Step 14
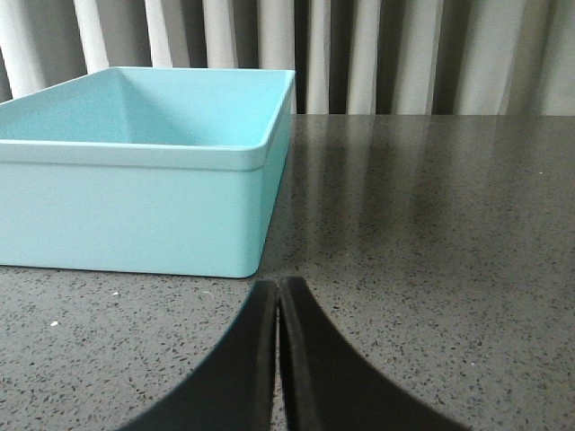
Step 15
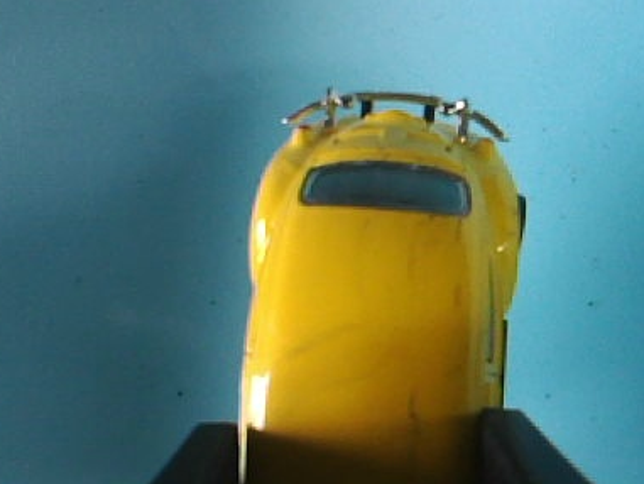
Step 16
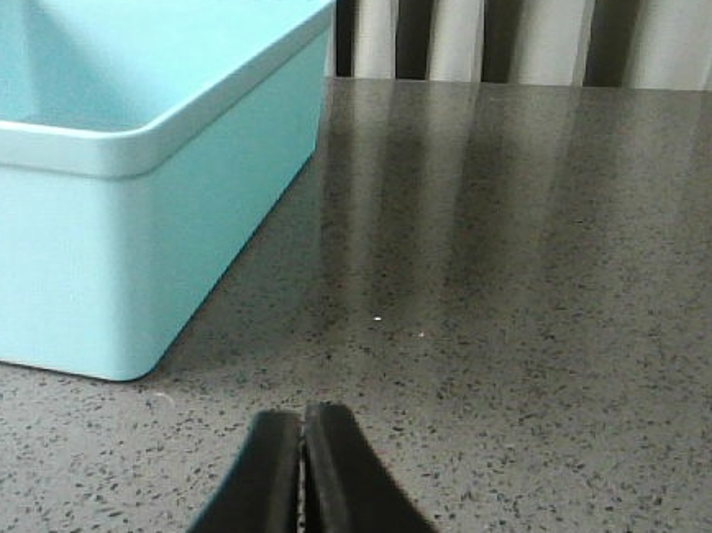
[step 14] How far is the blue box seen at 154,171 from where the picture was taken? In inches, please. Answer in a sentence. The blue box seen at 154,171 sits 10.6 inches from the camera.
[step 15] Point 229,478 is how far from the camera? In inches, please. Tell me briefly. The camera sees point 229,478 at a depth of 4.0 inches.
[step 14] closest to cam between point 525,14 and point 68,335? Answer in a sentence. Between point 525,14 and point 68,335, the lens is nearest to point 68,335.
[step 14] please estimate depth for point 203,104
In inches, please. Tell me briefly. Point 203,104 is at a depth of 22.5 inches.
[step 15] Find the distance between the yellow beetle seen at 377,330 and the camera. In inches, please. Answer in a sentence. The yellow beetle seen at 377,330 lies at roughly 4.1 inches from the camera.
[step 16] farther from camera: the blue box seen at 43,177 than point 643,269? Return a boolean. False
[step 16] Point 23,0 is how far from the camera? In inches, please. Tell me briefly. From the lens, point 23,0 is about 21.9 inches away.
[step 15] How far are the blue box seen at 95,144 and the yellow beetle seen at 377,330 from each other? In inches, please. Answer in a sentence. Measured in 3D, the distance from the blue box seen at 95,144 to the yellow beetle seen at 377,330 is 5.8 inches.
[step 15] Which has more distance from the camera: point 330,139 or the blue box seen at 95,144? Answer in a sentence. From the camera's viewpoint, the farther of the blue box seen at 95,144 and point 330,139 is the blue box seen at 95,144.
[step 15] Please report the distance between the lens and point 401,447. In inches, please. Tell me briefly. Point 401,447 has a depth from the camera of 4.0 inches.
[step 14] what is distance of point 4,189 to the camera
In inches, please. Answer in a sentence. The estimated depth of point 4,189 from the camera is 11.7 inches.
